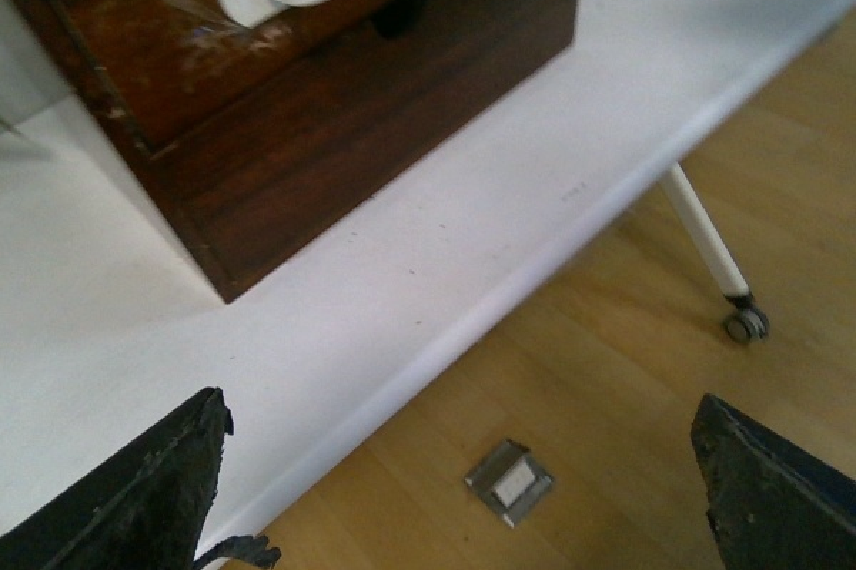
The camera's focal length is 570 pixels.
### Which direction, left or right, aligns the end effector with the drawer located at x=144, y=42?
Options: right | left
left

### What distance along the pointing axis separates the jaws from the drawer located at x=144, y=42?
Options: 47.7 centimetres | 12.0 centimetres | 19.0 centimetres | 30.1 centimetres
19.0 centimetres

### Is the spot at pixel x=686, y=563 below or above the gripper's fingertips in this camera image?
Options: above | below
below

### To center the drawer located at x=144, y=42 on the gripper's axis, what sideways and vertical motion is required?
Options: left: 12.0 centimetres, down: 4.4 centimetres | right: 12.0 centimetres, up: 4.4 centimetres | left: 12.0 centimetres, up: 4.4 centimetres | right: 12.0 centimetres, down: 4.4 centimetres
left: 12.0 centimetres, up: 4.4 centimetres

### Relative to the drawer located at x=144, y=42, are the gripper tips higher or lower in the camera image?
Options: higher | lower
lower

